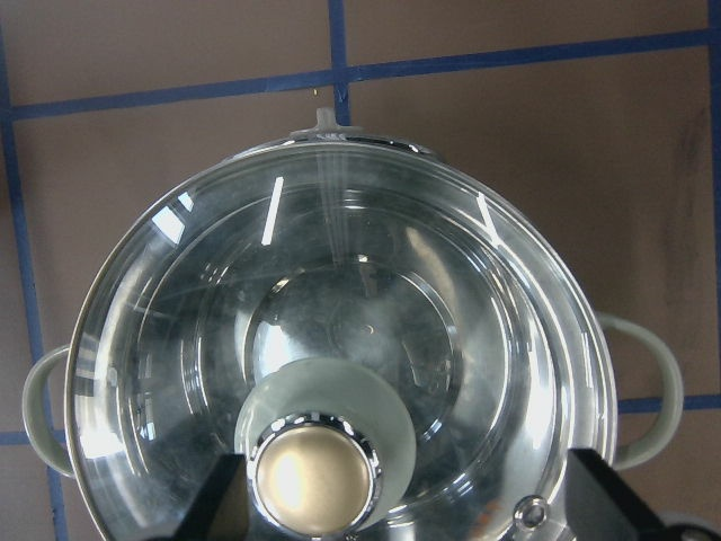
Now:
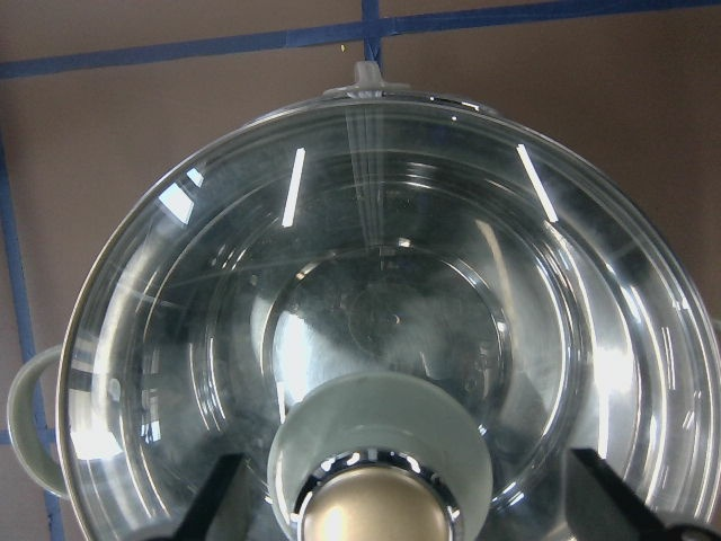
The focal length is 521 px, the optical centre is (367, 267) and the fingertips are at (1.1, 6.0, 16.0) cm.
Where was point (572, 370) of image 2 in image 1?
[514, 373]
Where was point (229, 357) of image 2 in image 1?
[215, 364]
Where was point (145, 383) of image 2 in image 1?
[140, 387]
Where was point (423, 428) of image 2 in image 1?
[358, 401]
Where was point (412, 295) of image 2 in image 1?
[374, 305]
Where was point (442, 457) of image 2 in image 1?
[373, 425]
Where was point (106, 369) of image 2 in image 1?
[105, 364]
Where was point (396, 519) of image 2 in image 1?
[329, 467]
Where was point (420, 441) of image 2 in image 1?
[356, 411]
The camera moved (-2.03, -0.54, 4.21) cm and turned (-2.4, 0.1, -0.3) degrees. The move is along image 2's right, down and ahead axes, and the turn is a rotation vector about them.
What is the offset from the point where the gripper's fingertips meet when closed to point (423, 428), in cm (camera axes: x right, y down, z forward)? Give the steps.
In image 1: (358, 401)
Lens distortion: small
Without the rotation = (358, 401) rotated by (2.4, -0.1, 0.3) degrees = (357, 378)
Disparity in x = 357 - 423 = -66 px
Pixels from centre = 357 - 367 = -10 px
Depth = (focal length · move right - pixels from centre · move ahead) / disparity = (521 · (-2.03) - (-10) · 4.21) / (-66) = (-1057.63 - (-42.1)) / (-66) = -1015.53 / (-66) = 15.4 cm
Right of the camera = (x - centre x) · depth / focal length = (423 - 367) · 15.4 / 521 = 1.7 cm
Down from the camera = (y - centre y) · depth / focal length = (428 - 267) · 15.4 / 521 = 4.8 cm
Offset = (right, down, depth) - fingertips = (1.7, 4.8, 15.4) - (1.1, 6.0, 16.0) = (0.6, -1.2, -0.6) cm
If I closed now, would that point be between the fingertips? maybe
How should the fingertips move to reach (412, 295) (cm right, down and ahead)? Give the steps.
In image 1: (374, 305)
Lens distortion: small
Without the rotation = (374, 305) rotated by (2.4, -0.1, 0.3) degrees = (373, 283)
Disparity in x = 373 - 412 = -39 px
Pixels from centre = 373 - 367 = 6 px
Depth = (focal length · move right - pixels from centre · move ahead) / disparity = (521 · (-2.03) - 6 · 4.21) / (-39) = (-1057.63 - 25.26) / (-39) = -1082.89 / (-39) = 27.8 cm
Right of the camera = (x - centre x) · depth / focal length = (412 - 367) · 27.8 / 521 = 2.4 cm
Down from the camera = (y - centre y) · depth / focal length = (295 - 267) · 27.8 / 521 = 1.5 cm
Offset = (right, down, depth) - fingertips = (2.4, 1.5, 27.8) - (1.1, 6.0, 16.0) = (1.3, -4.5, 11.8) cm
If I closed now, would that point be between the fingertips? no
